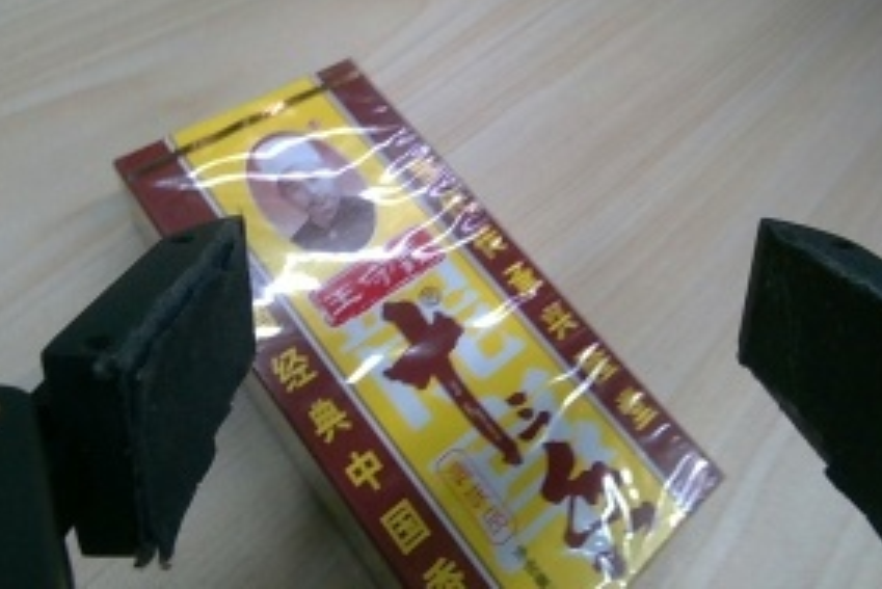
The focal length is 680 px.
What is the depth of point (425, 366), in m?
0.124
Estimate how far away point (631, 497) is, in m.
0.119
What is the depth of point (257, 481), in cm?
13.1
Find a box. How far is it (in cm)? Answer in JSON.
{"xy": [515, 472], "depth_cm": 11.7}
